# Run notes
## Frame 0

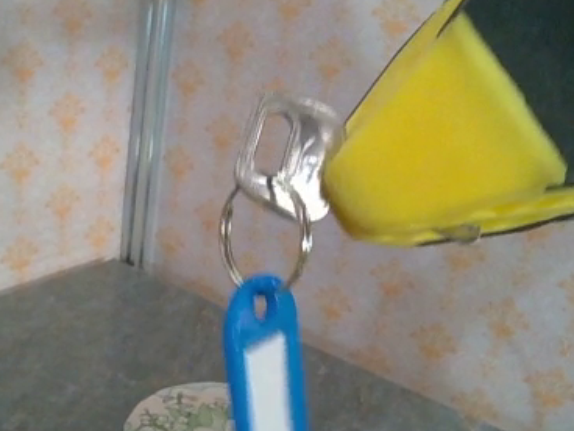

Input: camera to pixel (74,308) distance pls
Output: From the lens, pixel (74,308) is about 29.9 inches away.
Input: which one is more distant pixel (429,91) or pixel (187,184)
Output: As for pixel (429,91) and pixel (187,184), the farther away is pixel (187,184).
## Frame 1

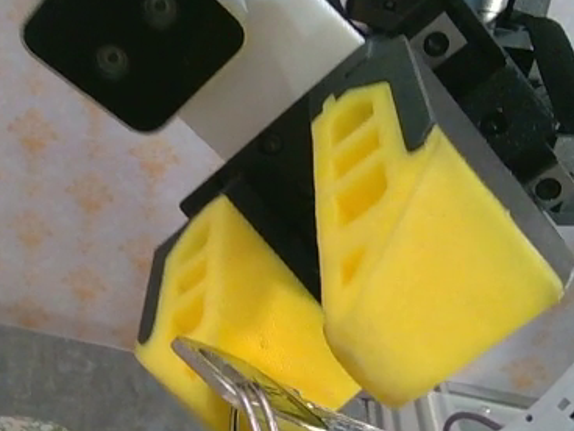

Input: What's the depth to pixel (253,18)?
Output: Along the camera's viewing axis, pixel (253,18) is 6.1 inches out.
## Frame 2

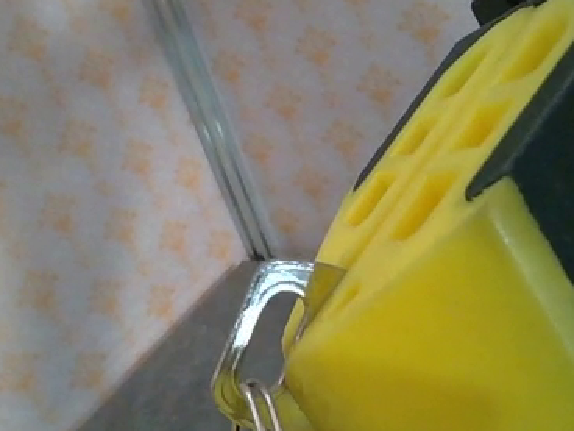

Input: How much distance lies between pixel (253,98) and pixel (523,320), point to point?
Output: The direct distance between pixel (253,98) and pixel (523,320) works out to 32.6 inches.
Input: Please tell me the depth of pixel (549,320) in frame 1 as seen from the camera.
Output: Relative to the camera, pixel (549,320) in frame 1 sits at a depth of 29.4 inches.
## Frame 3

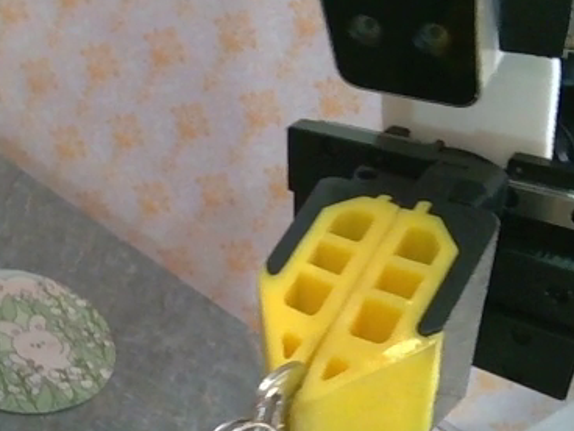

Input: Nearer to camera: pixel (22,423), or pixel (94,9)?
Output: Between pixel (22,423) and pixel (94,9), the one closer to the camera is pixel (22,423).
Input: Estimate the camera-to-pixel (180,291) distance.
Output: The range from the camera to pixel (180,291) is 29.6 inches.
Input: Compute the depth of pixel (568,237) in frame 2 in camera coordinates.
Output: Pixel (568,237) in frame 2 sits 2.4 inches from the camera.
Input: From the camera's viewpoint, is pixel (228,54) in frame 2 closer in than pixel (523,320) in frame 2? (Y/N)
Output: N
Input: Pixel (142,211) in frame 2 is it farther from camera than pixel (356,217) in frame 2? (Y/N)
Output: Y
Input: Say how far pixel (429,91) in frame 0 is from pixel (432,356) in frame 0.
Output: A straight line from pixel (429,91) in frame 0 to pixel (432,356) in frame 0 would be 28.1 inches long.
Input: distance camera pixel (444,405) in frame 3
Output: The z-distance from the camera to pixel (444,405) in frame 3 is 6.4 inches.
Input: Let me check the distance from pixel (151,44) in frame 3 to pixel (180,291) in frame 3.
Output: The direct distance between pixel (151,44) in frame 3 and pixel (180,291) in frame 3 works out to 12.1 inches.
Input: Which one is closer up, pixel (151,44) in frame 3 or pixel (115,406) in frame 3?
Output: Comparing pixel (151,44) in frame 3 and pixel (115,406) in frame 3, the smaller distance from the camera belongs to pixel (115,406) in frame 3.
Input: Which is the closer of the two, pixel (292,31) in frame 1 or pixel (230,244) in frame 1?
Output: Looking at pixel (292,31) in frame 1 and pixel (230,244) in frame 1, what sits nearer the lens is pixel (230,244) in frame 1.
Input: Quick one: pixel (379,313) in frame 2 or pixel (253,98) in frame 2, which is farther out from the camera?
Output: Of pixel (253,98) in frame 2 and pixel (379,313) in frame 2, the camera is farther from pixel (253,98) in frame 2.
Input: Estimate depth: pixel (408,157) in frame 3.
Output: In camera coordinates, pixel (408,157) in frame 3 has a depth of 7.2 inches.
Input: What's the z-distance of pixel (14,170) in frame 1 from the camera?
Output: The camera sees pixel (14,170) in frame 1 at a depth of 28.2 inches.
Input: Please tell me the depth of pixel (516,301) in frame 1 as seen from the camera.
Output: The camera sees pixel (516,301) in frame 1 at a depth of 3.6 inches.
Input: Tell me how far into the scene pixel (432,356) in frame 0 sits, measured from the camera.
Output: Measured from the camera, pixel (432,356) in frame 0 is 30.6 inches away.
